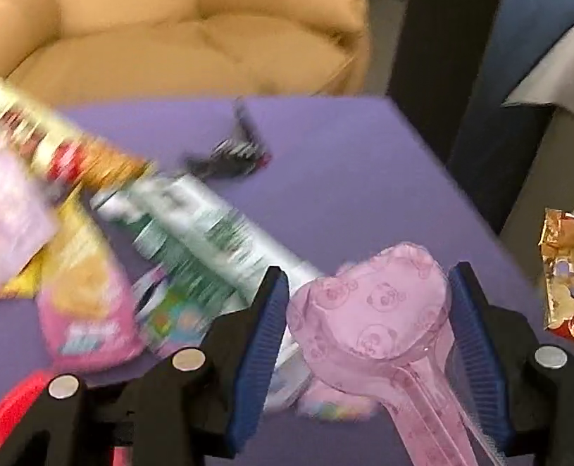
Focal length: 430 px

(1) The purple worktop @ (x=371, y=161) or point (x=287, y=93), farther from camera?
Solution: Point (x=287, y=93)
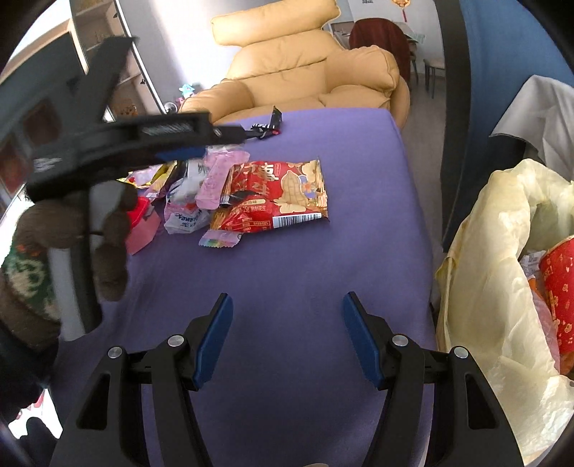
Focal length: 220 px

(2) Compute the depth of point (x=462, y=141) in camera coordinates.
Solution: Approx. 41.4 centimetres
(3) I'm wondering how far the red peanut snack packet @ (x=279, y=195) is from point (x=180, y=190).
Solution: Approx. 9.0 centimetres
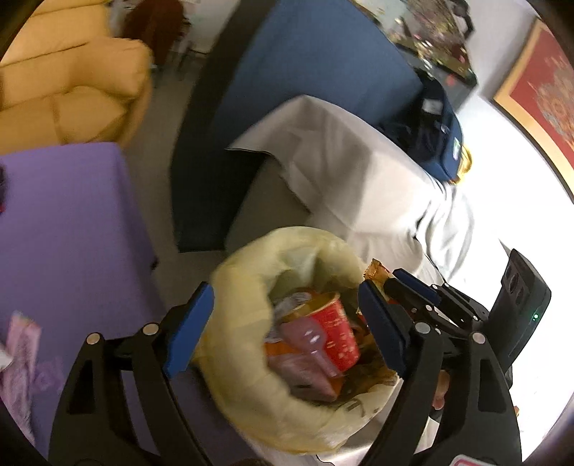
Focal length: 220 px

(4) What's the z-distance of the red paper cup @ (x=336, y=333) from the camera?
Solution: Approx. 20.2 centimetres
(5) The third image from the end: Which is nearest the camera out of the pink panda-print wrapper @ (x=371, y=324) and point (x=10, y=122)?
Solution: The pink panda-print wrapper @ (x=371, y=324)
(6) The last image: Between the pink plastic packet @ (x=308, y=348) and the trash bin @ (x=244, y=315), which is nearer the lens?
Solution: The trash bin
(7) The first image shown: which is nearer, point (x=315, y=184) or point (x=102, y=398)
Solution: Point (x=102, y=398)
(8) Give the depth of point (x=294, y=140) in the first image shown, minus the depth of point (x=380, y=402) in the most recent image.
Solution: 24.5 centimetres
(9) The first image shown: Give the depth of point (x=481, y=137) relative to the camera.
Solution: Approx. 68.9 centimetres
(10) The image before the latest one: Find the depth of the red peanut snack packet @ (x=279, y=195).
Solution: Approx. 16.7 centimetres
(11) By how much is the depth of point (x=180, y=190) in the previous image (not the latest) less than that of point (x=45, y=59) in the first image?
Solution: 38.1 centimetres
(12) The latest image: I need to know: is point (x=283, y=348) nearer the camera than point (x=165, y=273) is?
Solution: Yep
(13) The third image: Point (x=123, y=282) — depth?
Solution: Approx. 15.1 centimetres
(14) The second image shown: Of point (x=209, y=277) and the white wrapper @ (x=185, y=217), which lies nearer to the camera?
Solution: Point (x=209, y=277)
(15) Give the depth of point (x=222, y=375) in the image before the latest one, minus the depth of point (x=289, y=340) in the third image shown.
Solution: -8.9 centimetres
